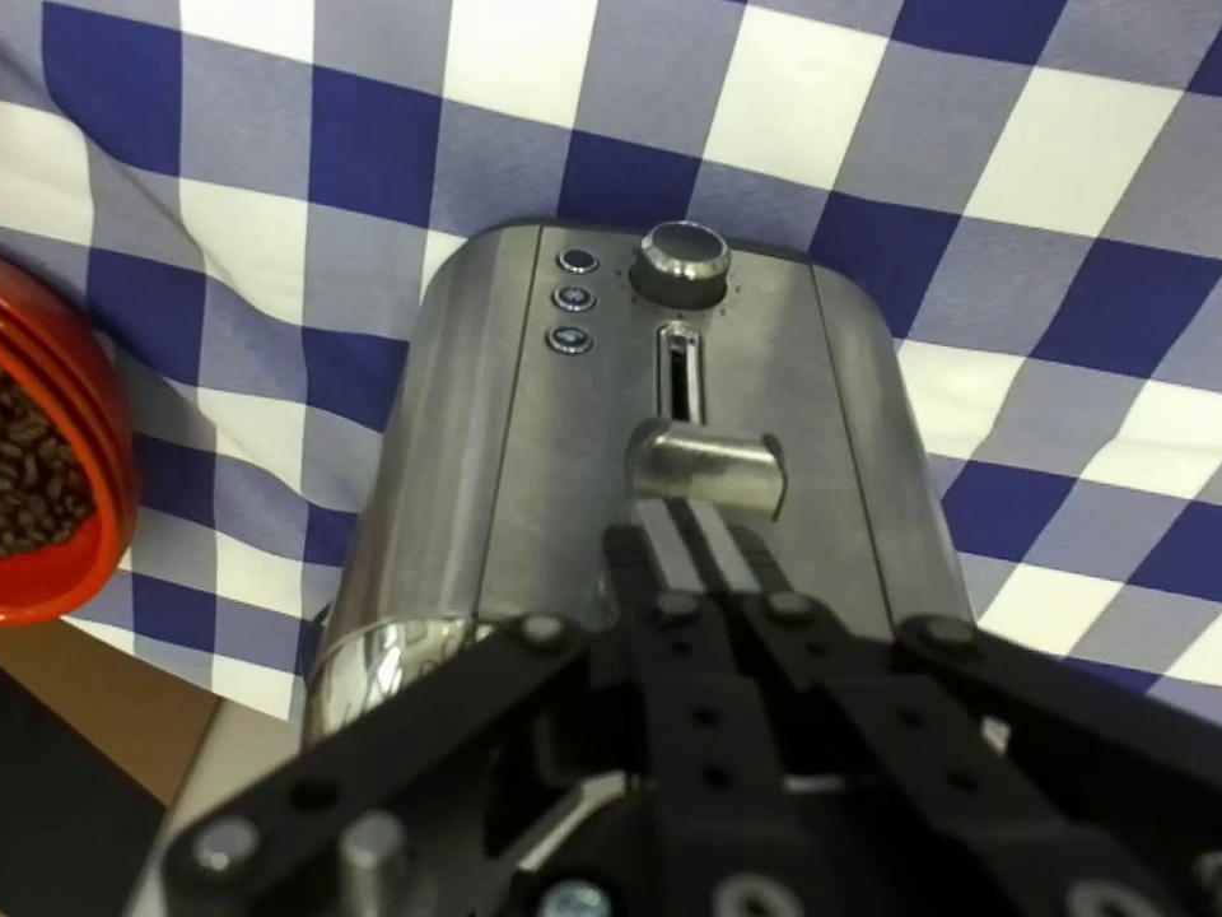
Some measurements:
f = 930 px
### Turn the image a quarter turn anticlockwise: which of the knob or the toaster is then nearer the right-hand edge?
the toaster

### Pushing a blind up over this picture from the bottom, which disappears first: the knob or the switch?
the switch

